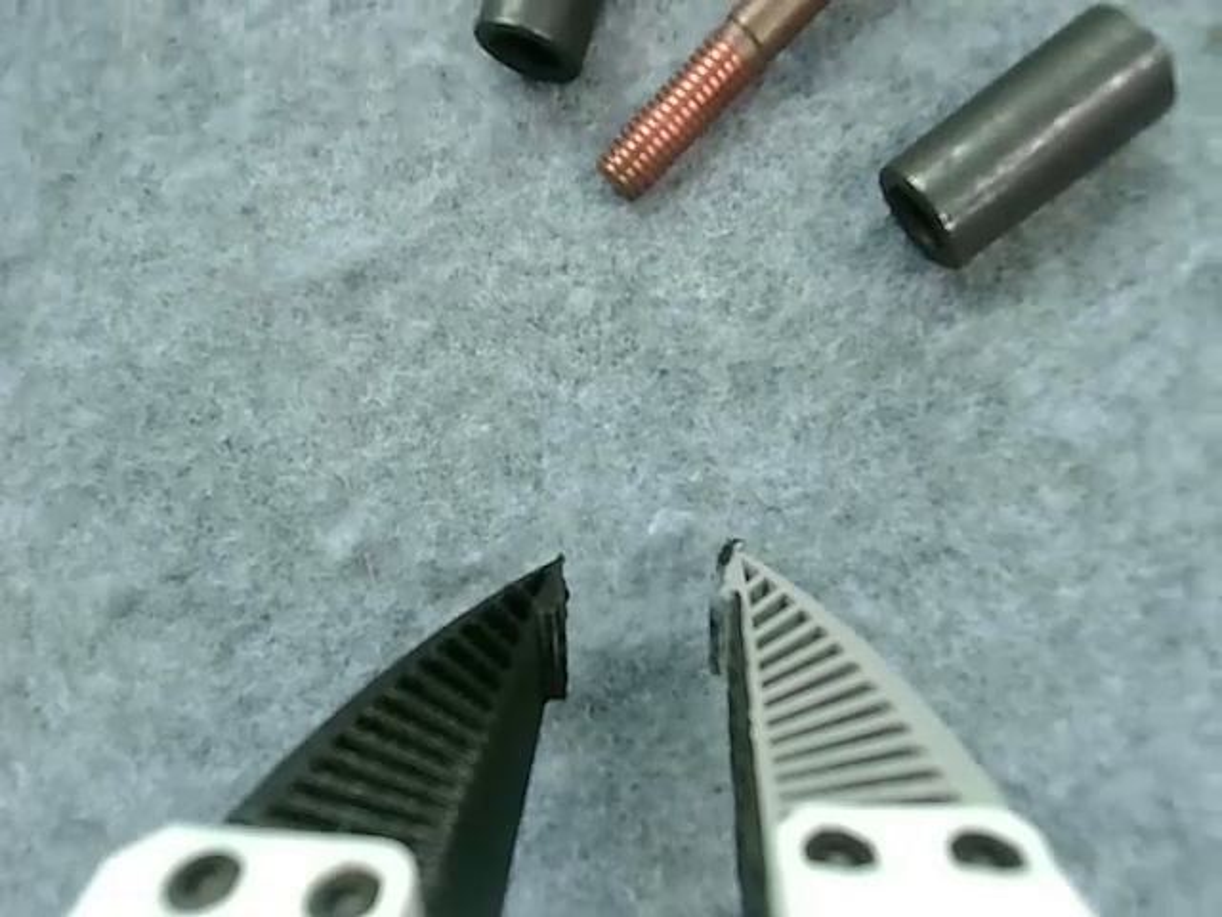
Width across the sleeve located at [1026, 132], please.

A gripper closing on the sleeve located at [1026, 132] needs an opening of about 2 cm.

